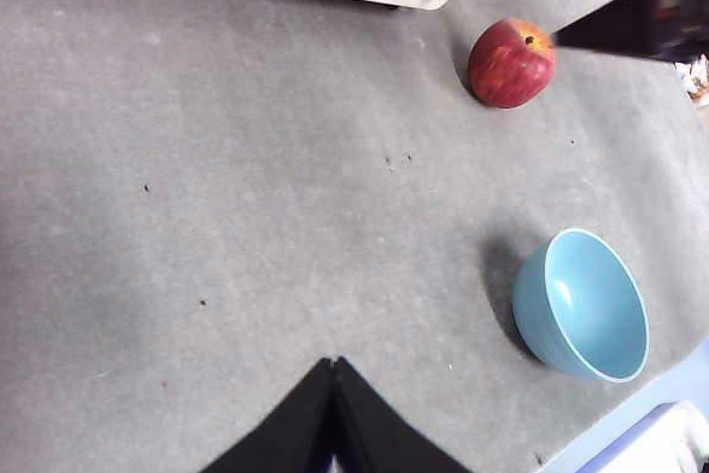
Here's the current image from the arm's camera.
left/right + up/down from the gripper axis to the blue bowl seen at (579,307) Right 21.4 centimeters and down 13.1 centimeters.
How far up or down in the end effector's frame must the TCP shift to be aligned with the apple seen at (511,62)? Up 6.9 centimeters.
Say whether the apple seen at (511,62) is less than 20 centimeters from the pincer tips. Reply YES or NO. NO.
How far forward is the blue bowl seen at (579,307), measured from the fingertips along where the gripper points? About 33.2 centimeters.
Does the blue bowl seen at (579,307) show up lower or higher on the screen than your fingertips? Higher.
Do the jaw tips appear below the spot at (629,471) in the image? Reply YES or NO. NO.
